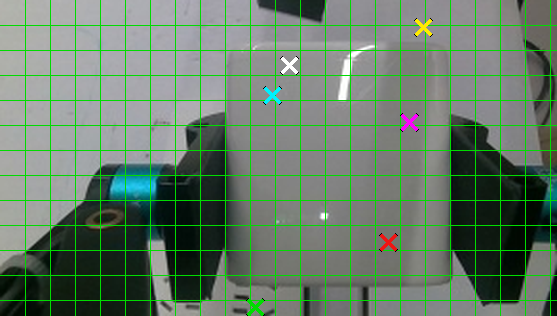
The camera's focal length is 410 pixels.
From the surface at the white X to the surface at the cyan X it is 0.7 cm.
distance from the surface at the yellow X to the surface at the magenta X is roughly 22.6 cm
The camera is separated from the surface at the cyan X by 7.7 cm.
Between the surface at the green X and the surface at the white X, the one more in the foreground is the surface at the white X.
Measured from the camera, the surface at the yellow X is 27.3 cm away.
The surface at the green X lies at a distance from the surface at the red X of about 14.8 cm.
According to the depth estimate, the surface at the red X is 7.7 cm from the camera.
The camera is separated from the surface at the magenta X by 7.6 cm.
